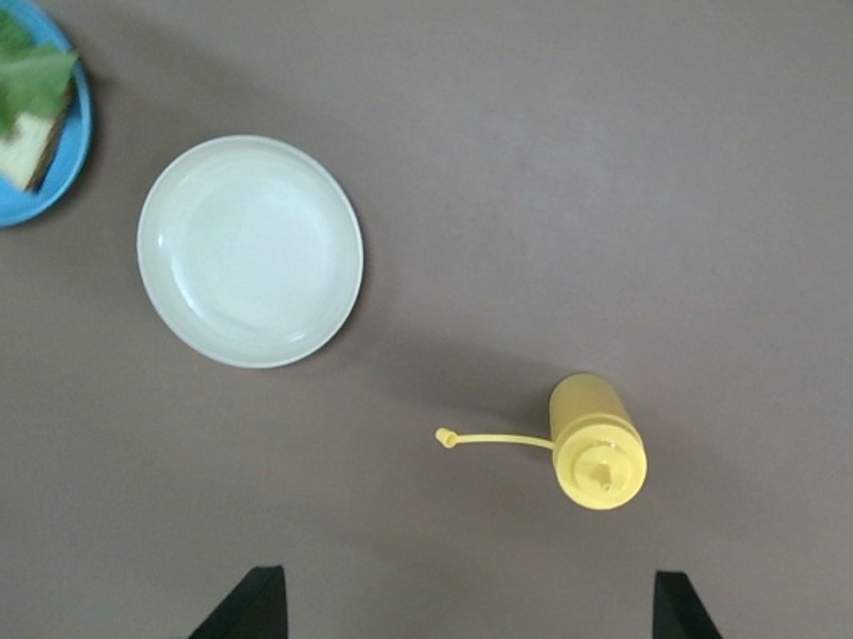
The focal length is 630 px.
To reach the lettuce leaf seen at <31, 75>, the yellow squeeze bottle would have to move horizontally in the image, toward the left.
In this photo, the way the yellow squeeze bottle must go, left or right, to reach the plate seen at <250, 253> is left.
Looking at the image, the yellow squeeze bottle is positioned relative to the plate seen at <250, 253> in this vertical direction: down.
The vertical direction in the picture that takes the lettuce leaf to the plate seen at <250, 253> is down.
